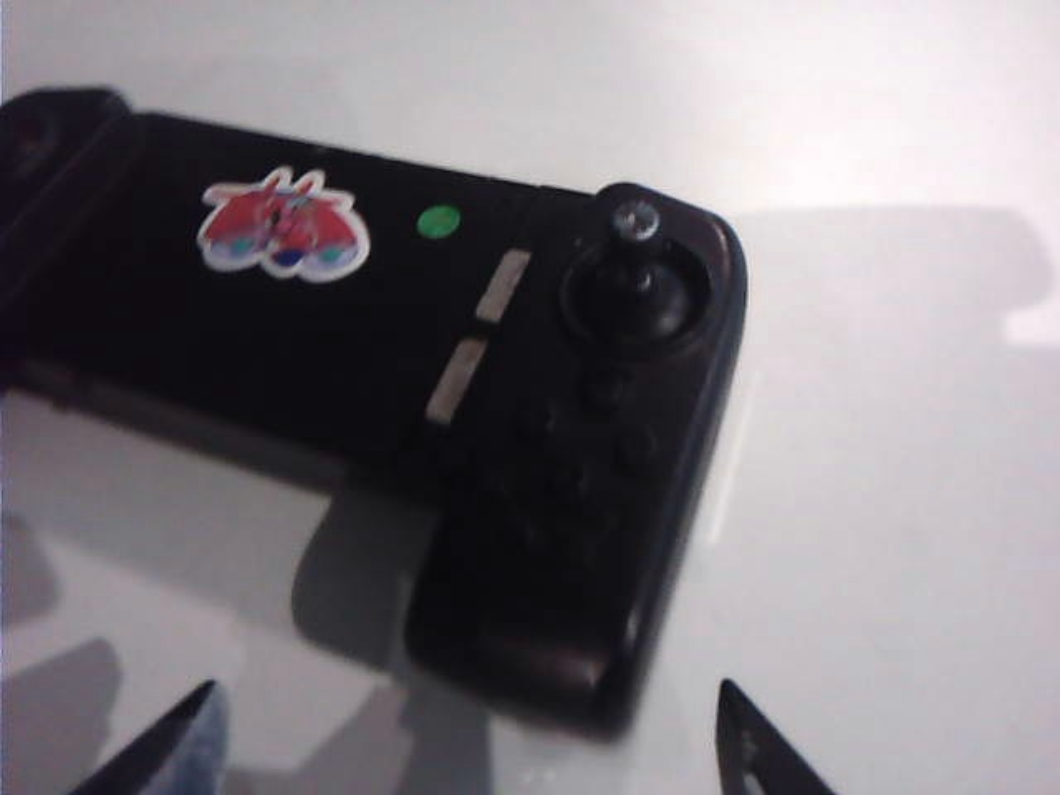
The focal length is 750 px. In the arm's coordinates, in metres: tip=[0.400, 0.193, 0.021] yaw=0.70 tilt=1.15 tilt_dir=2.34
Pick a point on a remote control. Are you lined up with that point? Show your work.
Remote control: at (514, 351)
Going straight down, the gripper lands at: (534, 760)
Gap right in the image ~ 0.001 m
Gap up in the image ~ 0.065 m
Image right, in the arm's axes = (cos(yaw), sin(yaw)) = (cos(0.70), sin(0.70)) = (0.765, 0.644)
Image up, in the arm's axes = (-sin(yaw), cos(yaw)) = (-0.644, 0.765)
Move = gap right * image right + gap up * image up = 0.001 * (0.765, 0.644) + 0.065 * (-0.644, 0.765) = (-0.041, 0.050) m
New position = tip + move = (0.400, 0.193) + (-0.041, 0.050) = (0.359, 0.243) m
Length of the move = sqrt((-0.041)**2 + 0.050**2) = 0.065 m
Lined up (within 0.02 m)? 0.065 >= 0.02, so no
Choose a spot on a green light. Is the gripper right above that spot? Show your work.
Green light: at (439, 219)
Going straight down, the gripper lands at: (534, 760)
Gap right in the image ~ -0.020 m
Gap up in the image ~ 0.110 m
Image right, in the arm's axes = (cos(yaw), sin(yaw)) = (cos(0.70), sin(0.70)) = (0.765, 0.644)
Image up, in the arm's axes = (-sin(yaw), cos(yaw)) = (-0.644, 0.765)
Move = gap right * image right + gap up * image up = -0.020 * (0.765, 0.644) + 0.110 * (-0.644, 0.765) = (-0.086, 0.071) m
New position = tip + move = (0.400, 0.193) + (-0.086, 0.071) = (0.314, 0.264) m
Length of the move = sqrt((-0.086)**2 + 0.071**2) = 0.112 m
Lined up (within 0.02 m)? 0.112 >= 0.02, so no
